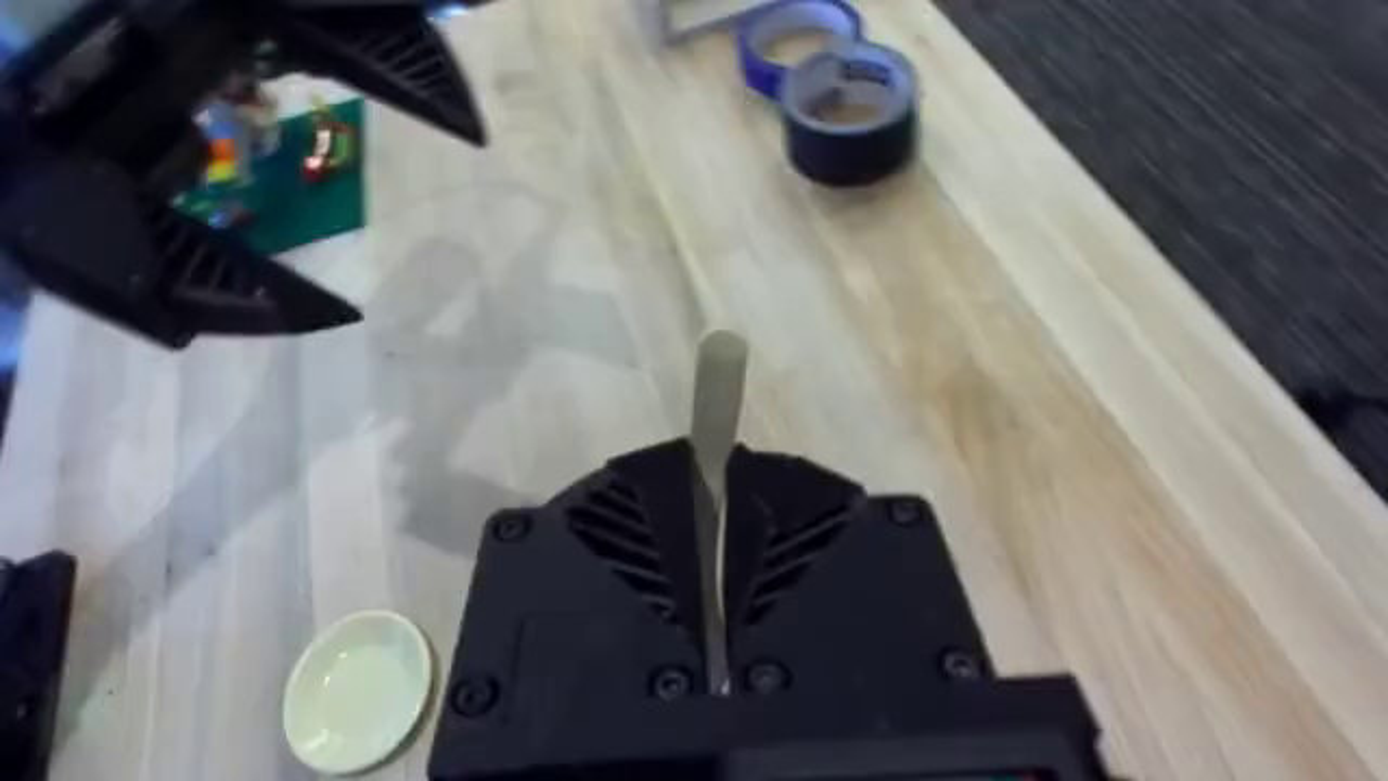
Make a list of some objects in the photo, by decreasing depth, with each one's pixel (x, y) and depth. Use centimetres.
1. black tape roll: [849, 109], 59.0 cm
2. small white dish: [361, 688], 41.5 cm

